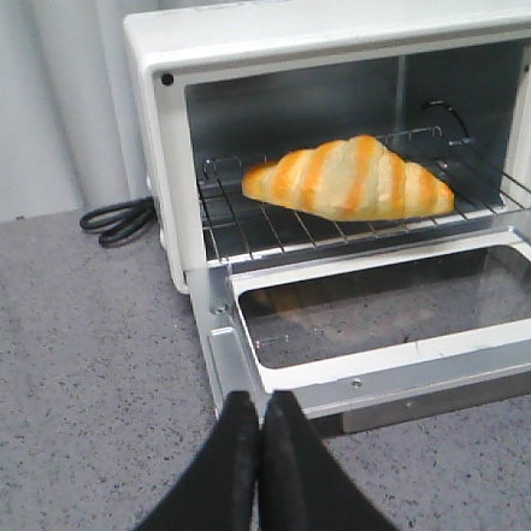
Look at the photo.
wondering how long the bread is approx. 0.139m
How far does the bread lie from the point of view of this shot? approx. 0.401m
